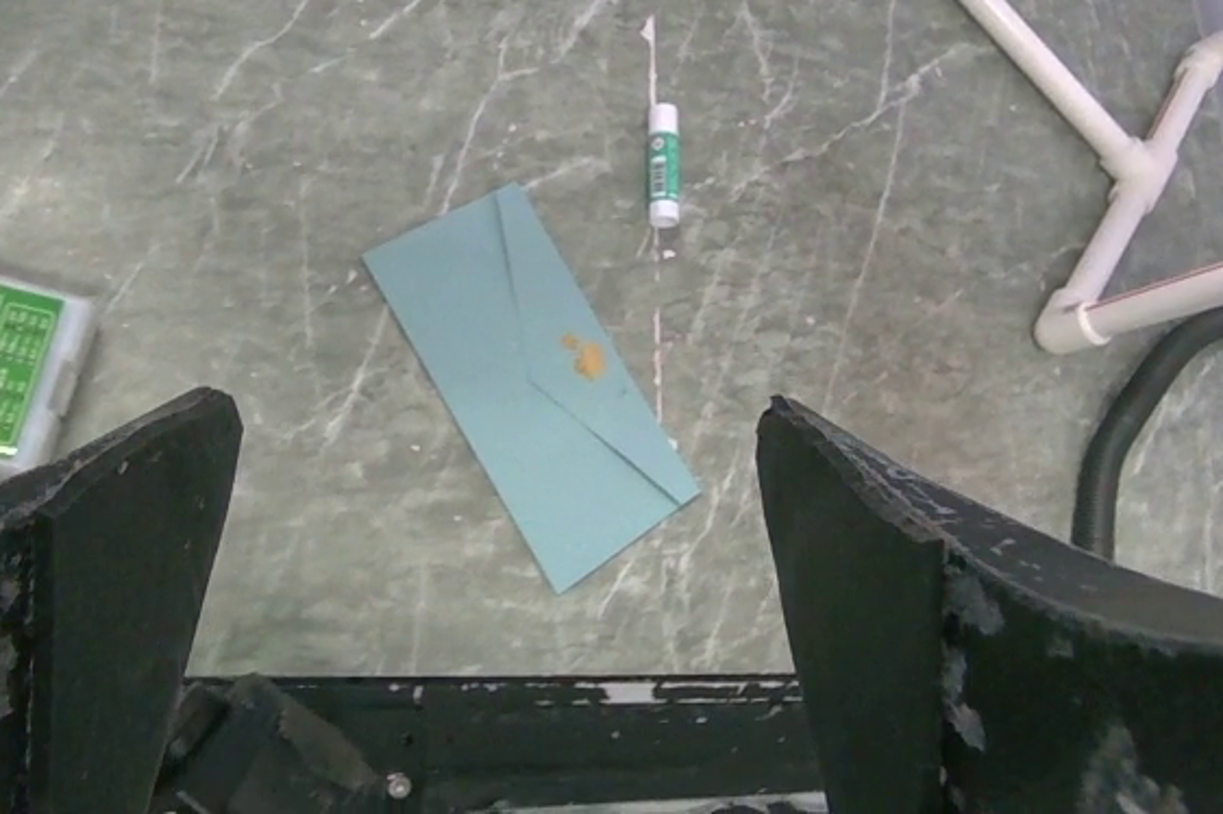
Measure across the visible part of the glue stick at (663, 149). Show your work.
Physical size ≈ 8.4 cm
Opposite edges: (663, 103), (663, 227)
Size in pixels = 227 − 103 = 124 px
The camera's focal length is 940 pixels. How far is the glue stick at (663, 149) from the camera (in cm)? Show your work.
Depth = focal length × physical size ÷ size in pixels = 940 × 8.4 ÷ 124 = 63.7 cm
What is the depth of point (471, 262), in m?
0.556
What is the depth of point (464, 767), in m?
0.478
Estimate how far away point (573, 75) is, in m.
0.622
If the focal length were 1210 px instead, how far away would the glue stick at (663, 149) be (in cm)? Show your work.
Depth = focal length × physical size ÷ size in pixels = 1210 × 8.4 ÷ 124 = 82.0 cm
